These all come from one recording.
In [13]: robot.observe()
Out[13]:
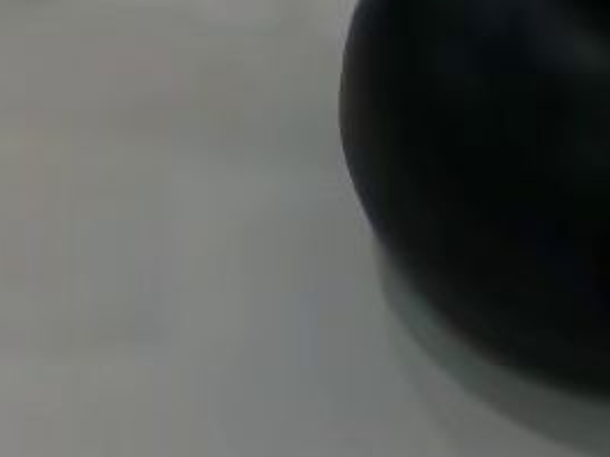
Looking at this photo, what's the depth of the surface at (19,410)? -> The surface at (19,410) appears at a camera distance of 27.4 cm.
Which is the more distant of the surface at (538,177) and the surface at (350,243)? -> Between the surface at (538,177) and the surface at (350,243), the one lying at greater depth is the surface at (350,243).
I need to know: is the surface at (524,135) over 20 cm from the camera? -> Yes
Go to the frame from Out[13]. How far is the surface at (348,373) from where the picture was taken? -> The camera depth at the surface at (348,373) is 28.7 cm.
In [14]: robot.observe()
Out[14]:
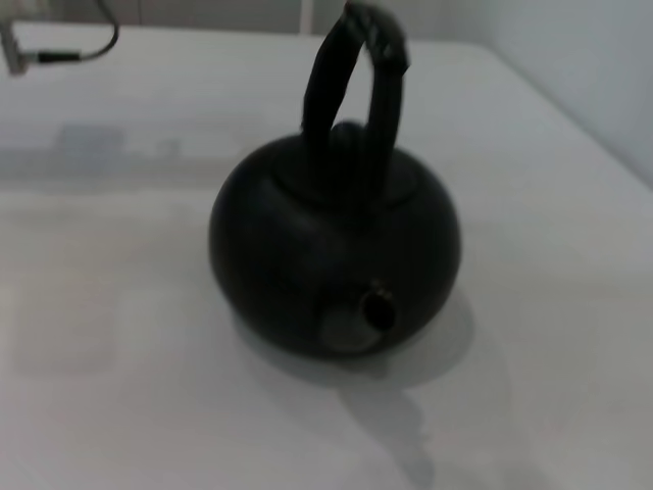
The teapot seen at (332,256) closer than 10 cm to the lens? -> No
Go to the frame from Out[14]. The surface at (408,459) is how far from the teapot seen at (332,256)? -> The distance from the teapot seen at (332,256) to the surface at (408,459) is 9.7 cm.
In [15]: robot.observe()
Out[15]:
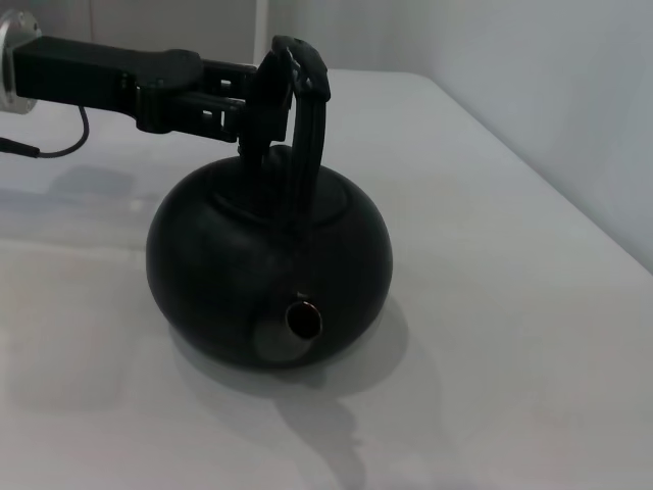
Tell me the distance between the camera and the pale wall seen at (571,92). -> In camera coordinates, the pale wall seen at (571,92) has a depth of 53.4 cm.
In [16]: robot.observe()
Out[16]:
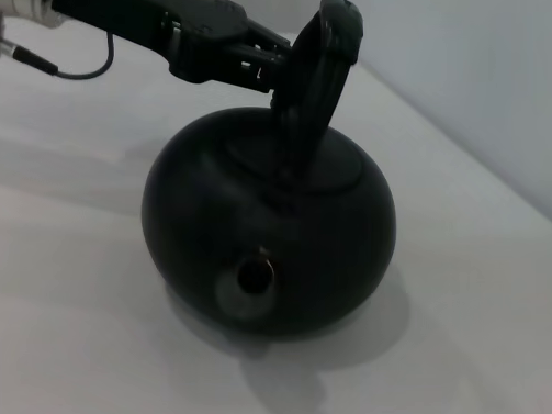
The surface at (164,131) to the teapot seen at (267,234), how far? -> The real-world distance between the surface at (164,131) and the teapot seen at (267,234) is approximately 25.7 cm.
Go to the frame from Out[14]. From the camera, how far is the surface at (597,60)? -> In camera coordinates, the surface at (597,60) has a depth of 55.7 cm.
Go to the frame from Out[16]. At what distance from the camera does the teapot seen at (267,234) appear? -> The teapot seen at (267,234) lies at roughly 29.0 cm from the camera.
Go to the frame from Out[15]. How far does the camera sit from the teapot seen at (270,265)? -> The distance between the lens and the teapot seen at (270,265) is 27.7 cm.
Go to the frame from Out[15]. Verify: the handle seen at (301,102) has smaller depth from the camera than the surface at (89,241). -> Yes
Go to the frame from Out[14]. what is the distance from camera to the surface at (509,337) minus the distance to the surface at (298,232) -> With the surface at (298,232) set to zero depth, the surface at (509,337) sits at 7.4 cm.
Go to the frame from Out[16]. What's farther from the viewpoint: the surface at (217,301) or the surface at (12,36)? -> Comparing how far the surface at (217,301) and the surface at (12,36) are from the camera, the farther is the surface at (12,36).
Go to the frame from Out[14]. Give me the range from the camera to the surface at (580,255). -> The estimated depth of the surface at (580,255) from the camera is 41.6 cm.
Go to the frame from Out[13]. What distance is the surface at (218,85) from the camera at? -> The surface at (218,85) sits 36.2 cm from the camera.
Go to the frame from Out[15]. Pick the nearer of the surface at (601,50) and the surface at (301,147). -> Between the surface at (601,50) and the surface at (301,147), the lens is nearest to the surface at (301,147).
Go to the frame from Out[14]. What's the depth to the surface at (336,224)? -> The range from the camera to the surface at (336,224) is 26.8 cm.
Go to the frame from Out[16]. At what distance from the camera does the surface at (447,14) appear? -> Measured from the camera, the surface at (447,14) is 58.3 cm away.
